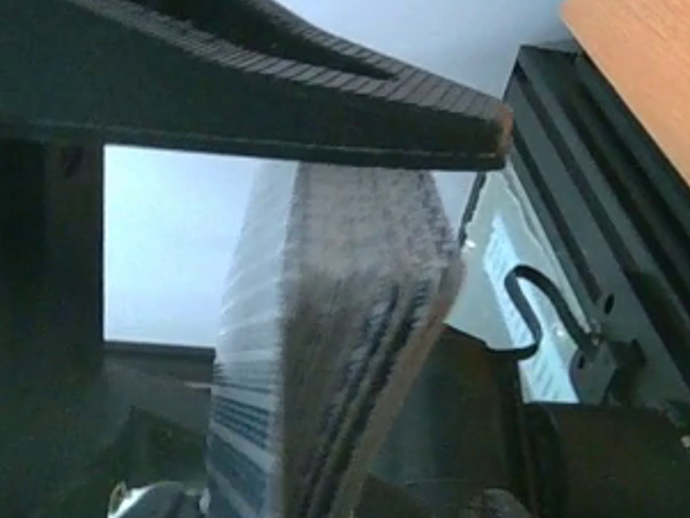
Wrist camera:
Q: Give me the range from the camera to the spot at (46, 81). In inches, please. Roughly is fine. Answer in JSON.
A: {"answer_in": 4}
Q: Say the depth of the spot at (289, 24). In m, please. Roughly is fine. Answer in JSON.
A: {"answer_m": 0.12}
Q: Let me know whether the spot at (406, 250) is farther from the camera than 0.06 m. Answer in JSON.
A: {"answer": true}
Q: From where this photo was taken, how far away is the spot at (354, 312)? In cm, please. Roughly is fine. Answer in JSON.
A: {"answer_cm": 7}
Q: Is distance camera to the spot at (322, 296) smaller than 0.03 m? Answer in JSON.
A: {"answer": false}
